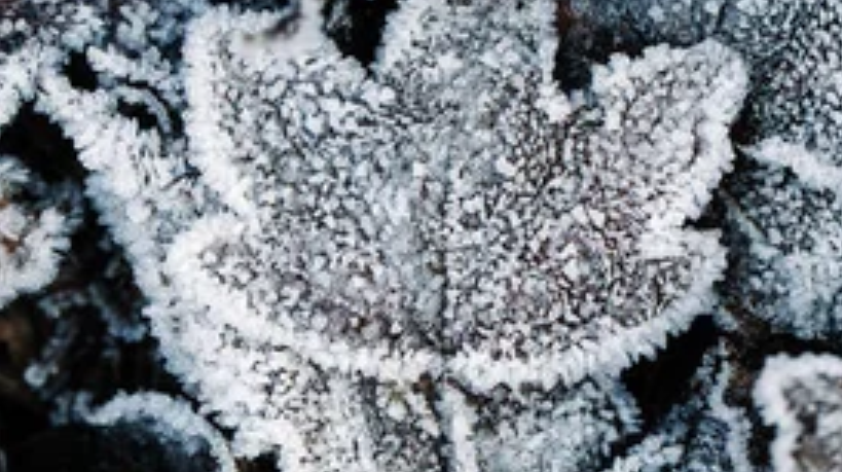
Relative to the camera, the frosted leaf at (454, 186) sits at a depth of 0.33 m.
